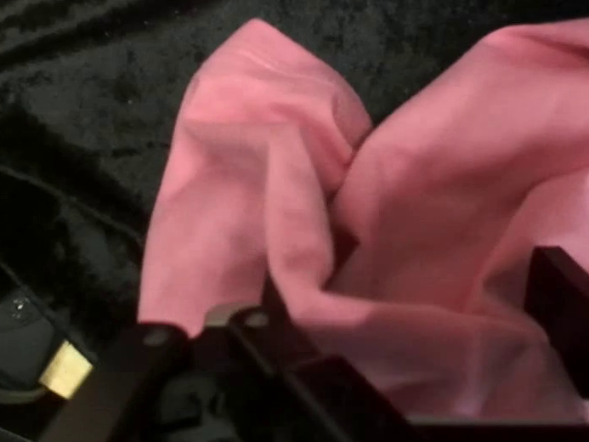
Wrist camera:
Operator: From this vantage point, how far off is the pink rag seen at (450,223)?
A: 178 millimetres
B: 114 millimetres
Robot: A
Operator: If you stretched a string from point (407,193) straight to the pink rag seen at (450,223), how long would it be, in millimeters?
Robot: 15 millimetres
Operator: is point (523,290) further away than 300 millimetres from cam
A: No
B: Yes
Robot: A
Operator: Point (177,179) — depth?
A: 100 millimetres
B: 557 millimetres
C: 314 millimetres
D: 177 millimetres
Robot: D
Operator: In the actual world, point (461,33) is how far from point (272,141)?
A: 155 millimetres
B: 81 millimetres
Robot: B
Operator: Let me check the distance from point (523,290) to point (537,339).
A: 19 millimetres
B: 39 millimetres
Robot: A
